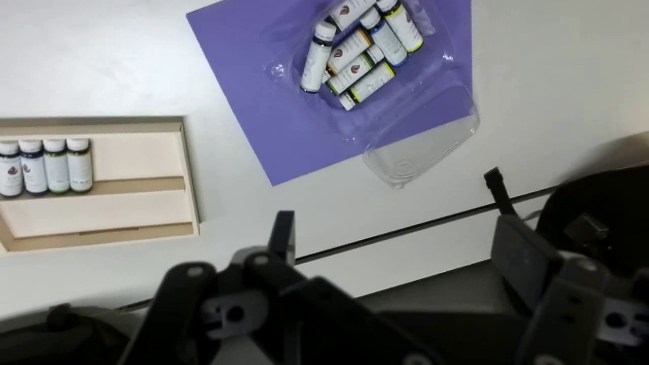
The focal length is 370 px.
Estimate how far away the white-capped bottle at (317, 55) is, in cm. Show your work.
True span ≈ 7.9 cm
Edges: (307, 91), (327, 23)
Apparent span = √((327 - 307)² + (91 - 23)²) = 71 px
Depth = focal length × true span / apparent span = 370 × 7.9 / 71 = 41.2 cm
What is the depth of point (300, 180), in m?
0.577
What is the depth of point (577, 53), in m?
0.549
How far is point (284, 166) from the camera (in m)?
0.553
